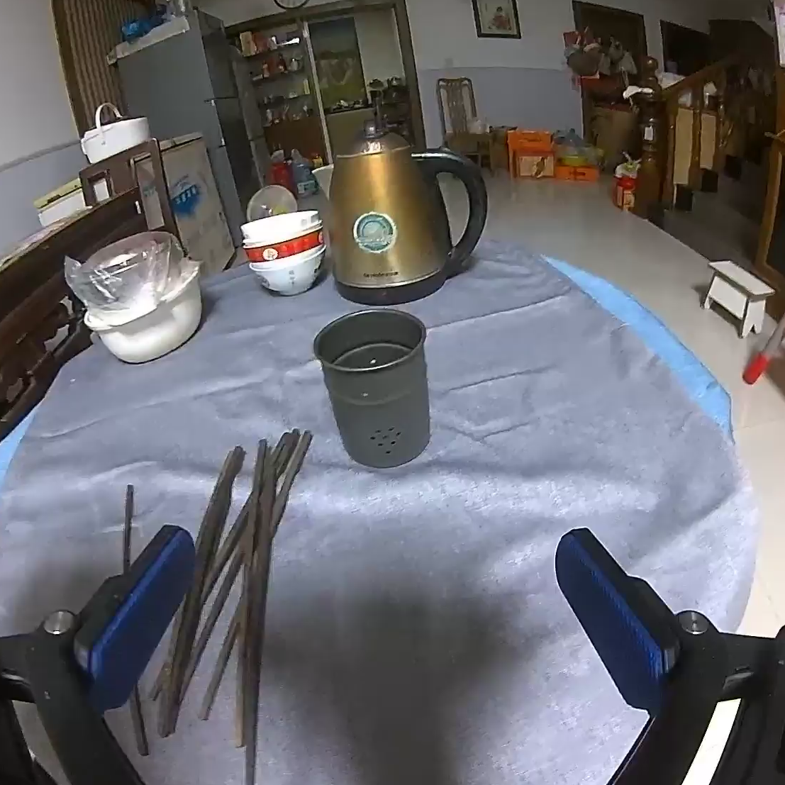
Q: To grasp the cup at [379, 421], what opening width is needed in m?
A: 0.071 meters
Q: Determine the length of the cup at [379, 421]. In m, please.
A: 0.124 meters
Q: What's the camera depth reading for the cup at [379, 421] in m?
A: 0.313 meters
Q: what's the real distance the brass kettle at [386, 216] to the plastic bag at [126, 277]
In m, please.
A: 0.333 meters
Q: For this image, determine the depth of the plastic-covered white bowl at [142, 338]. In m, please.
A: 0.515 meters
